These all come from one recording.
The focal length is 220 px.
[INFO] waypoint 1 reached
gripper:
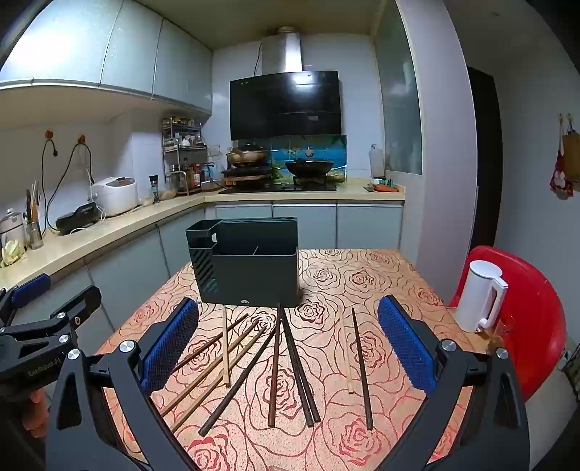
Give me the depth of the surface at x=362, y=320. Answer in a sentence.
It's roughly 0.370 meters from the lens.
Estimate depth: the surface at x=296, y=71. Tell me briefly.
About 1.337 meters.
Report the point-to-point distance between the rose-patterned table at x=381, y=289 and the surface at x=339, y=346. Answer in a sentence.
My estimate is 0.198 meters.
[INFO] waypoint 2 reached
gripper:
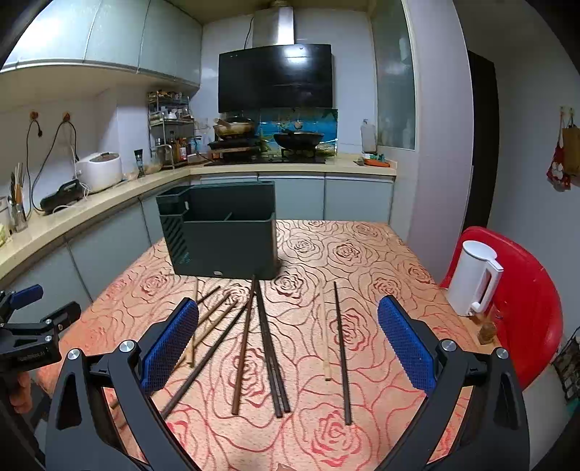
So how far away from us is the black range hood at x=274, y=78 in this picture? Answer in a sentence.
The camera is 1.295 meters from the black range hood at x=274, y=78.
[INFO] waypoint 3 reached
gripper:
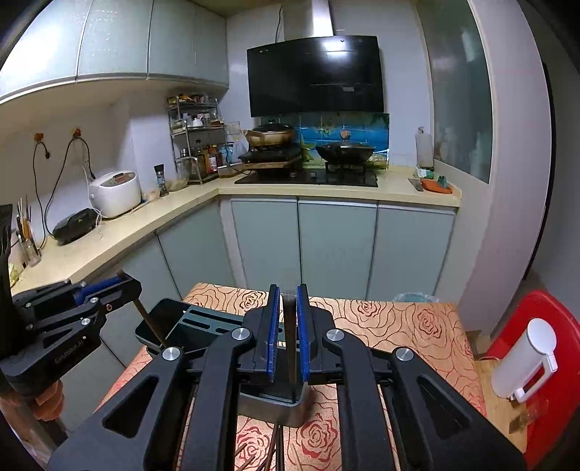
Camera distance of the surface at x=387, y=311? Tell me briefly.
Estimated at 0.425 meters.
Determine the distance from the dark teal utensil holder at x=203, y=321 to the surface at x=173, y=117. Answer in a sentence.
They're about 1.381 meters apart.
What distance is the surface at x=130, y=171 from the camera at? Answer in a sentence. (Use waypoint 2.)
The surface at x=130, y=171 sits about 1.106 meters away.
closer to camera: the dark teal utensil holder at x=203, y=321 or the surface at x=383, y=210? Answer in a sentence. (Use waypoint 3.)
That would be the dark teal utensil holder at x=203, y=321.
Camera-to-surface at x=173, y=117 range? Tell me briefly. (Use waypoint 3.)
1.125 meters or so.
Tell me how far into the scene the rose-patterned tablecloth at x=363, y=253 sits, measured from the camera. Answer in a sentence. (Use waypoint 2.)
The camera is 0.475 meters from the rose-patterned tablecloth at x=363, y=253.
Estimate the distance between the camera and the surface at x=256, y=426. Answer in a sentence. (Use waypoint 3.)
It's about 0.237 meters away.
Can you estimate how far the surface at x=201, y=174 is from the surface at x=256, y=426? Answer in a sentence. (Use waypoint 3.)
They're about 1.313 meters apart.
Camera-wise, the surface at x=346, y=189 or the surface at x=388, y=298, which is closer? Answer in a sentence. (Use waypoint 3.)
The surface at x=346, y=189 is closer to the camera.
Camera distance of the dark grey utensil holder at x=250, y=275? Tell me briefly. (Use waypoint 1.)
0.407 meters, roughly.
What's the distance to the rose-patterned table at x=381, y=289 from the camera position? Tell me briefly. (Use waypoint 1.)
Roughly 0.459 meters.
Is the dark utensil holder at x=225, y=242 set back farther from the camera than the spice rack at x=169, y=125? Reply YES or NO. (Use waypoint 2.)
NO.
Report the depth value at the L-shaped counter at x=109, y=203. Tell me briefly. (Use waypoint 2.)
Around 0.647 meters.
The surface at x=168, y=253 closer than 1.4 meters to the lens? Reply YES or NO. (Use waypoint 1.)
YES.
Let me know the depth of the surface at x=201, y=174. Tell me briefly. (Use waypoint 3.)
Maybe 1.260 meters.
